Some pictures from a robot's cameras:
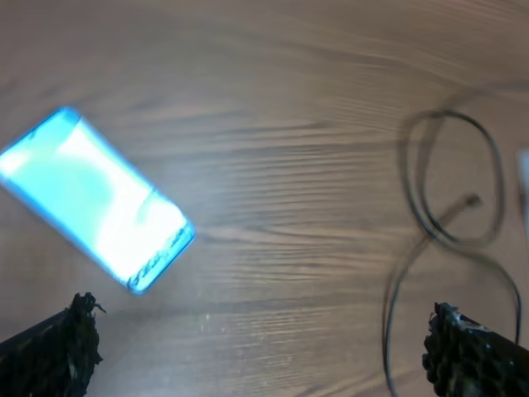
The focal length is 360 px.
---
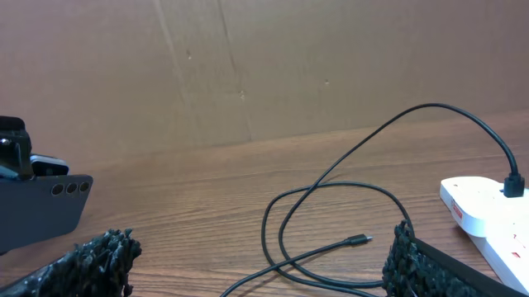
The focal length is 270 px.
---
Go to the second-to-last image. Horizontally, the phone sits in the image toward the left.
